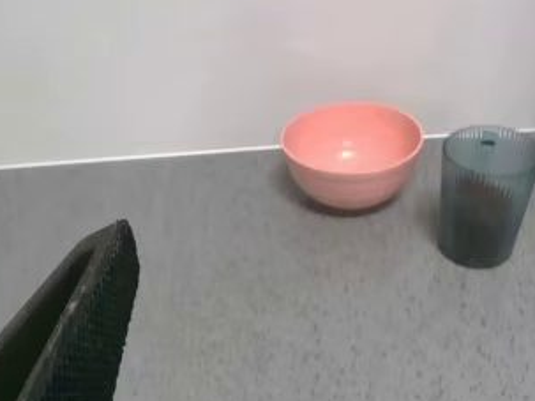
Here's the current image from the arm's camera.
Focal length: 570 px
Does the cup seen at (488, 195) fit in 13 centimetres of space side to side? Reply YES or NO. YES
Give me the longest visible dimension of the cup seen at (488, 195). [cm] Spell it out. thirteen centimetres
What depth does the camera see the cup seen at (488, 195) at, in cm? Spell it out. forty-eight centimetres
